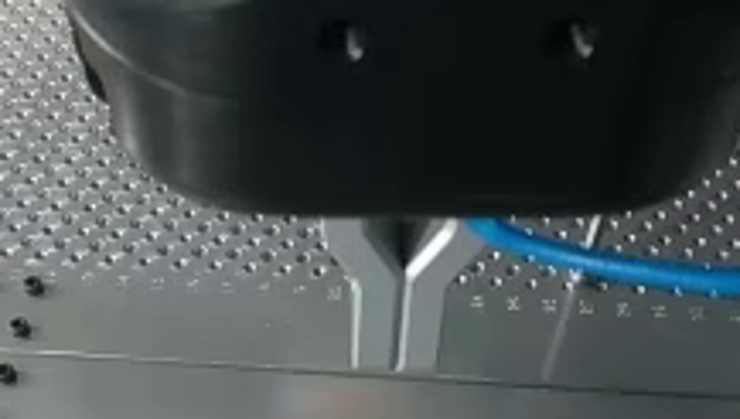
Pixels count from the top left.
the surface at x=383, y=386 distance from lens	53.2 centimeters
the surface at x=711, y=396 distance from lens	54.0 centimeters
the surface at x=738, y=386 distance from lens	54.6 centimeters
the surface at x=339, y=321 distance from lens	56.1 centimeters
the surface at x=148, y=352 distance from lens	54.0 centimeters
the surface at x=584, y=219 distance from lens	62.2 centimeters
